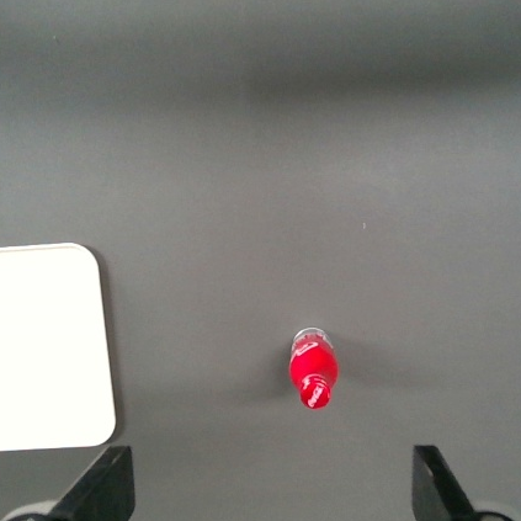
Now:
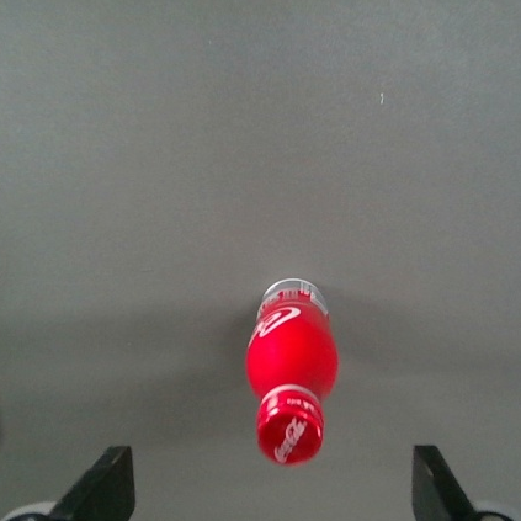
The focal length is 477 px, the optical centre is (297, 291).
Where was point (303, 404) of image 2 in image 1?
[321, 381]
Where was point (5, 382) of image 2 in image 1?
[133, 389]
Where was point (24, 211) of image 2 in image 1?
[156, 285]
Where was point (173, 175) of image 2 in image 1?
[244, 267]
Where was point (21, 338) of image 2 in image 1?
[146, 361]
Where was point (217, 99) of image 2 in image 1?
[271, 225]
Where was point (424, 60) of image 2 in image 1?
[386, 207]
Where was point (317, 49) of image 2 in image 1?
[327, 200]
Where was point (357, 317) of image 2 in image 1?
[350, 351]
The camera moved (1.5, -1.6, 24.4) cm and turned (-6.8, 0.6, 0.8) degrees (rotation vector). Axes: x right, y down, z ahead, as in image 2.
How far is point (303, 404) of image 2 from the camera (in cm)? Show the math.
Match in image 1: (321, 381)
Lens distortion: small
With the camera's turn undone = (321, 381) rotated by (6.8, -0.6, -0.8) degrees = (317, 323)
Parallax in y = 323 - 404 = -81 px
Pixels from centre = 323 - 291 = 32 px
Depth = (focal length · move down - pixels from centre · move ahead) / parallax = (477 · (-1.6) - 32 · 24.4) / (-81) = (-763.2 - 780.8) / (-81) = -1544 / (-81) = 19.1 cm
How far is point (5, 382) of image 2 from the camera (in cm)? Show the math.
Match in image 1: (133, 389)
Lens distortion: small
With the camera's turn undone = (133, 389) rotated by (6.8, -0.6, -0.8) degrees = (131, 334)
Parallax in x = 131 - 5 = 126 px
Pixels from centre = 131 - 297 = -166 px
Depth = (focal length · move right - pixels from centre · move ahead) / parallax = (477 · 1.5 - (-166) · 24.4) / 126 = (715.5 - (-4050.4)) / 126 = 4765.9 / 126 = 37.8 cm
